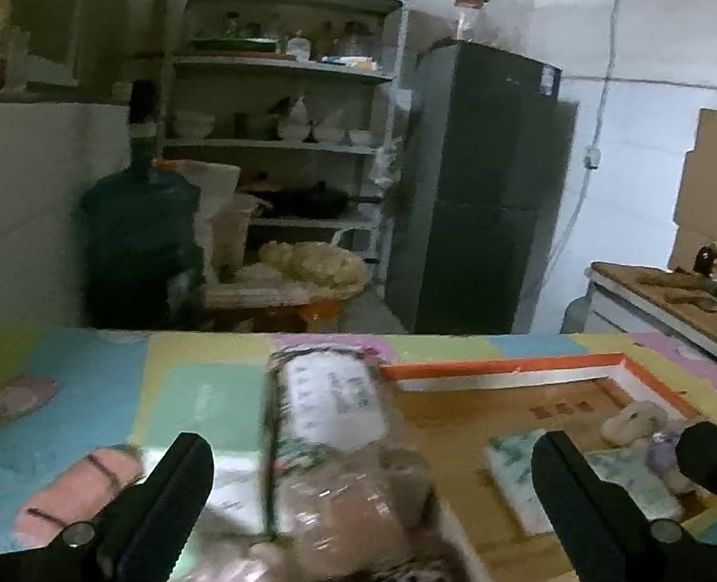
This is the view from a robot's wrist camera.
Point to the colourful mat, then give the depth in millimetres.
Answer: (81,380), 356 millimeters
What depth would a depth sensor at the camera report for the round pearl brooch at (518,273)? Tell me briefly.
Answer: I can't tell, because I don't see any round pearl brooch.
